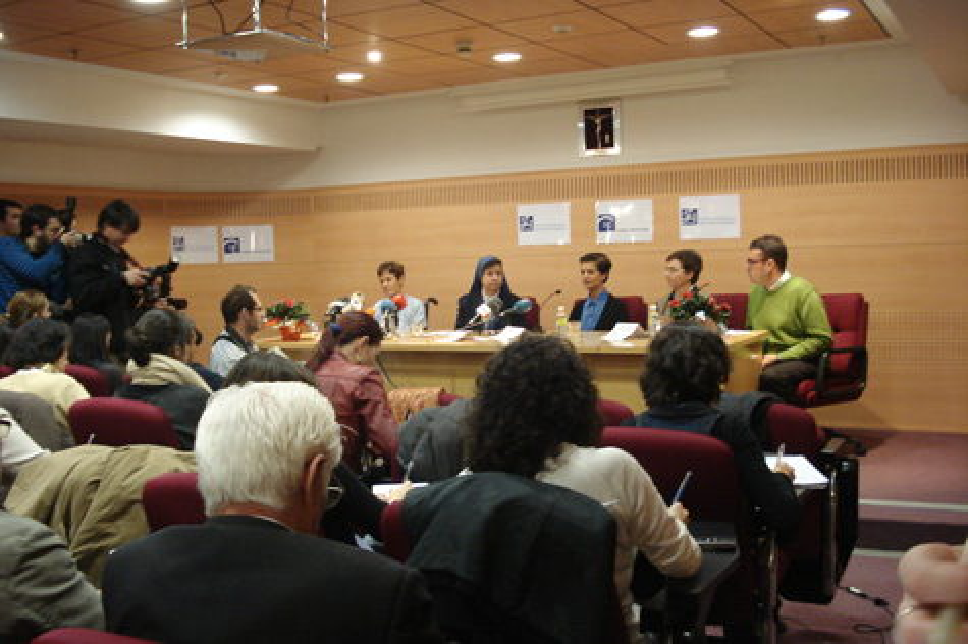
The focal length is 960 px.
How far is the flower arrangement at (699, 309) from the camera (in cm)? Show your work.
Edges: (669, 301), (731, 313)
Physical size ≈ 39.8 cm
Apparent size = √((731 - 669)² + (313 - 301)²) = 63 px
Distance from the camera = focal length · physical size / apparent size = 960 · 39.8 / 63 = 606.5 cm
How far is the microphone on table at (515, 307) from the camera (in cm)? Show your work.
Edges: (498, 313), (531, 310)
Physical size ≈ 23.6 cm
Apparent size = √((531 - 498)² + (313 - 310)²) = 33 px
Distance from the camera = focal length · physical size / apparent size = 960 · 23.6 / 33 = 686.5 cm
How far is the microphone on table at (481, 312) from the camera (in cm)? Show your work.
Edges: (497, 296), (469, 330)
Physical size ≈ 33.3 cm
Apparent size = √((497 - 469)² + (330 - 296)²) = 44 px
Distance from the camera = focal length · physical size / apparent size = 960 · 33.3 / 44 = 726.5 cm
